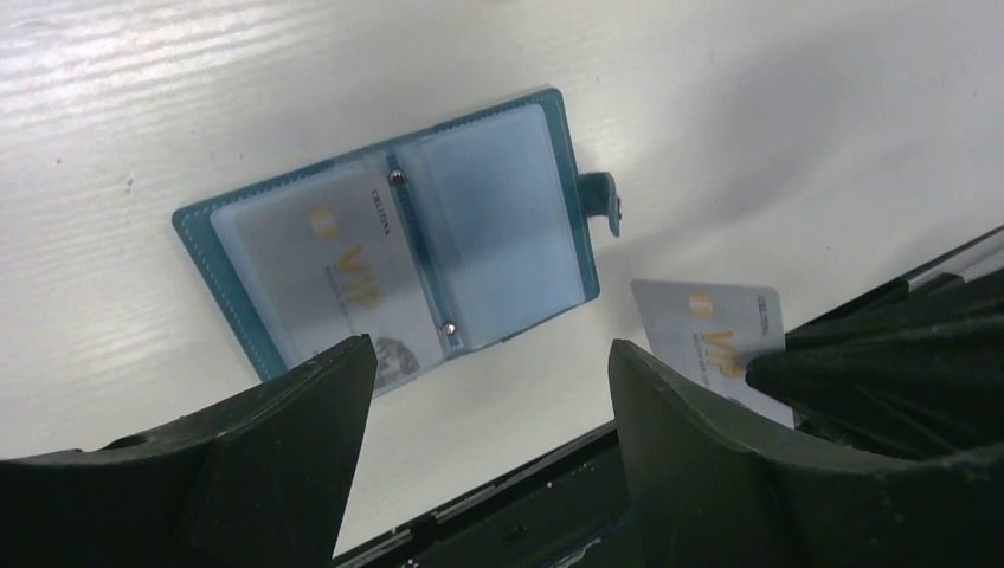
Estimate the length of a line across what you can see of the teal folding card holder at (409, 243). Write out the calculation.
Physical size ≈ 9.7 cm
Edge pixels: (374, 144), (445, 360)
Size in pixels = √((445 − 374)² + (360 − 144)²) = 227 px
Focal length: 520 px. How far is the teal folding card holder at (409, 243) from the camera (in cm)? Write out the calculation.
Distance from the camera = focal length × physical size ÷ size in pixels = 520 × 9.7 ÷ 227 = 22.2 cm
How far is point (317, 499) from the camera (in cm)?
10.6
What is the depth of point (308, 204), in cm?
18.7
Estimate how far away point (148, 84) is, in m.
0.17
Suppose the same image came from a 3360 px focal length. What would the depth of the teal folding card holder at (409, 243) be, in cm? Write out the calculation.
Distance from the camera = focal length × physical size ÷ size in pixels = 3360 × 9.7 ÷ 227 = 143.6 cm
